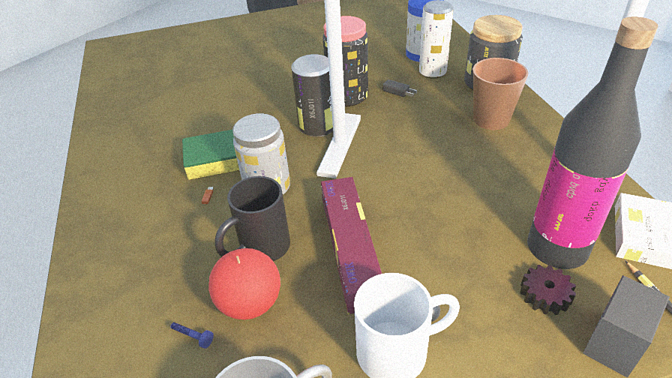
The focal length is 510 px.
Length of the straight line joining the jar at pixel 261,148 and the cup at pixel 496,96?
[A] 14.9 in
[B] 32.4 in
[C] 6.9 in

A

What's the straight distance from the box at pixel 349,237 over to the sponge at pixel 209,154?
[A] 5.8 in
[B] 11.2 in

B

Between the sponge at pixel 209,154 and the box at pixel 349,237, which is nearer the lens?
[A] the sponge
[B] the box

B

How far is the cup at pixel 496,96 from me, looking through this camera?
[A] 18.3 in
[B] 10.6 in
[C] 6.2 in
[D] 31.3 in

D

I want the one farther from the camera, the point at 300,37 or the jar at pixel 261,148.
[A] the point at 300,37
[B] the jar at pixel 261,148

A

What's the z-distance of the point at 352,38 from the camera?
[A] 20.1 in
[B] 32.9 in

B

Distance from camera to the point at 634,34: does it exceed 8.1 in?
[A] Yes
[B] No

A

